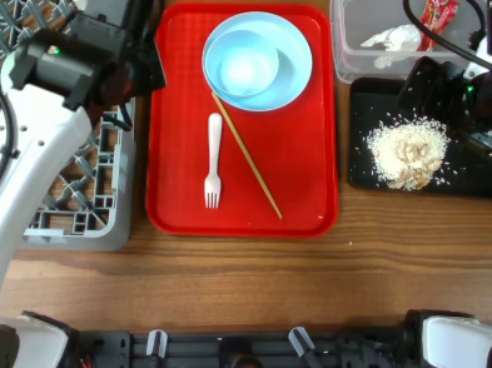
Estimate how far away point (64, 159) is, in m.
0.469
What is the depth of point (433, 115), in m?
0.625
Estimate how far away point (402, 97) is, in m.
0.652
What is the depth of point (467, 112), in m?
0.594
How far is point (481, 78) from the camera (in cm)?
58.6
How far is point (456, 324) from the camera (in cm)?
63.3
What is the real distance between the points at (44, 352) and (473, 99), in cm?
53.0
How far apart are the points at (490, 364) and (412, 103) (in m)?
0.288
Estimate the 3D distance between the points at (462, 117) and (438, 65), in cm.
7.5
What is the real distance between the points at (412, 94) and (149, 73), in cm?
30.0
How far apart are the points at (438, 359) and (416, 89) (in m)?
0.305
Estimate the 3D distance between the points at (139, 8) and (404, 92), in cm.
31.8
